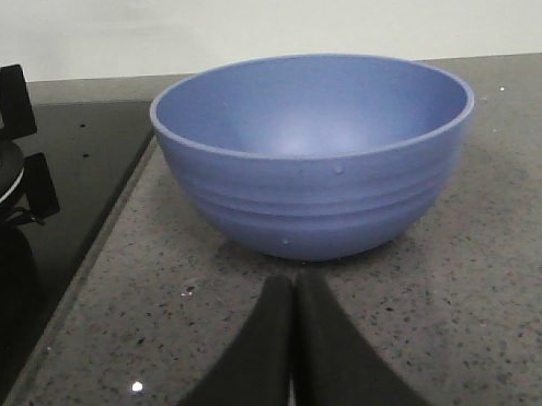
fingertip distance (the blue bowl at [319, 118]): 227 millimeters
